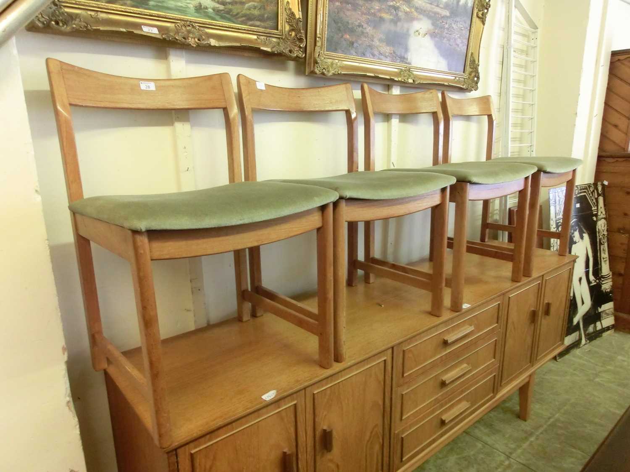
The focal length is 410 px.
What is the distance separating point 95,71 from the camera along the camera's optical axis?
1.00m

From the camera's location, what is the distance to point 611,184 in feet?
8.39

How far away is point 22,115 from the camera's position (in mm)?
823

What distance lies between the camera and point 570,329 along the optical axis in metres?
2.33

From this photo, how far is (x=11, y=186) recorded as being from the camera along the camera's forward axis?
82cm

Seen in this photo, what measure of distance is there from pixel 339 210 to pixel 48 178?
2.42ft

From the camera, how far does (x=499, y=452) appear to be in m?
1.58

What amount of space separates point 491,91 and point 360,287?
145cm

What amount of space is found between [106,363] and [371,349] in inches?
27.1

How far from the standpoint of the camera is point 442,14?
1836mm

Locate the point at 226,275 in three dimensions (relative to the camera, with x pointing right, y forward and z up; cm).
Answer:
(-30, 138, -13)

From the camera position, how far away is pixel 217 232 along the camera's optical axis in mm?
755

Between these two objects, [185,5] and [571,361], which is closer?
[185,5]

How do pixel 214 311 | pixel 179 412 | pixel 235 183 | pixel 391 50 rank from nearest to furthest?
pixel 179 412 → pixel 235 183 → pixel 214 311 → pixel 391 50

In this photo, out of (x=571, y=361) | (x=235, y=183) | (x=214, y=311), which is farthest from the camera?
(x=571, y=361)

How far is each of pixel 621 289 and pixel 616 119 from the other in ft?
3.51

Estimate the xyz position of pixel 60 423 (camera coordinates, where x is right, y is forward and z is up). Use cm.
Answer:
(-59, 95, -43)

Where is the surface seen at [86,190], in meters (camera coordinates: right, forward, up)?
(-0.61, 1.10, 0.12)

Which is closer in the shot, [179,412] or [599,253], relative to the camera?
[179,412]

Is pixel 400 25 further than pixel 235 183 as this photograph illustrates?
Yes

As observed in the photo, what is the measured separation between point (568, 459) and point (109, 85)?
1964 millimetres

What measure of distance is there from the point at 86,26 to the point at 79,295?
0.68 metres

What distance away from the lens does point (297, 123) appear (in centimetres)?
150
